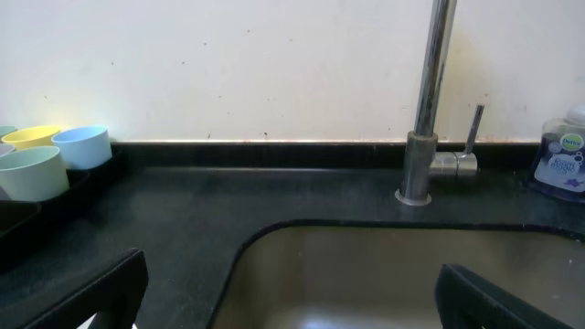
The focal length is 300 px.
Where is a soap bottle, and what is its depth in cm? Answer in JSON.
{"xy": [562, 157], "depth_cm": 35.7}
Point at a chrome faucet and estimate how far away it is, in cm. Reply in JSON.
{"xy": [430, 91], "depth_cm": 33.4}
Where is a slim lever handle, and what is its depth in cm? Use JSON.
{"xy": [473, 128], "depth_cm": 35.1}
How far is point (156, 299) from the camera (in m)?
0.263
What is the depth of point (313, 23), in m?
0.393
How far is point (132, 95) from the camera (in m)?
0.455
